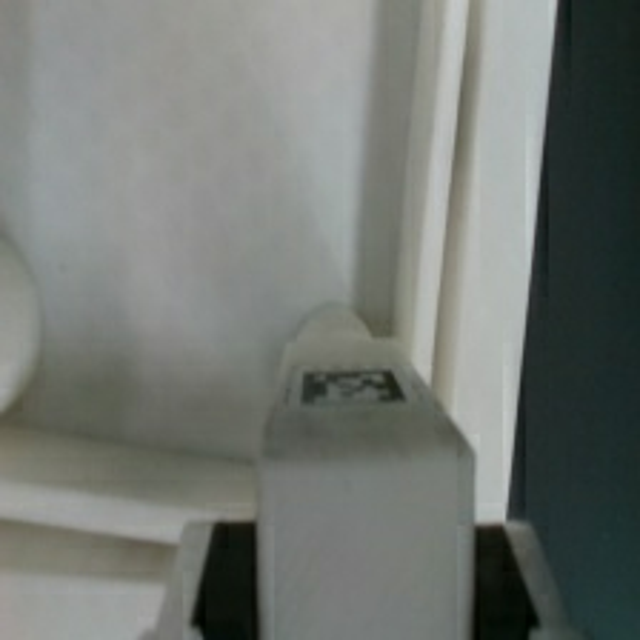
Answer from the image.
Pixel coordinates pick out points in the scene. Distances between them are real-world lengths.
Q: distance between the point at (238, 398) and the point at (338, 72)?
It comes to 72 millimeters.
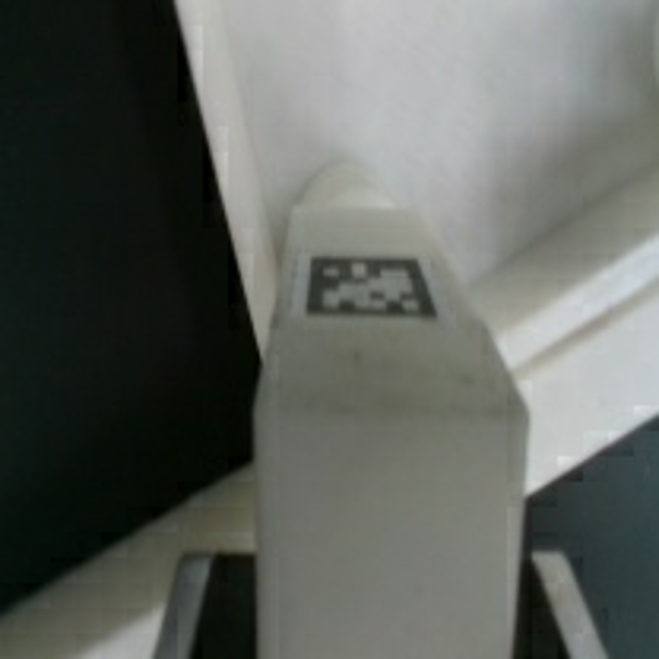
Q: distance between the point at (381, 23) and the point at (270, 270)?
It comes to 51 millimeters.
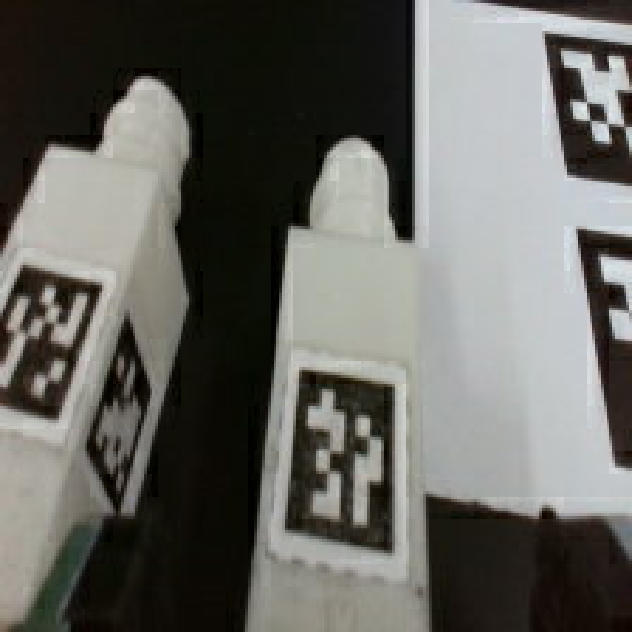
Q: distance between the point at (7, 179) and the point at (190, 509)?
It comes to 99 millimeters.
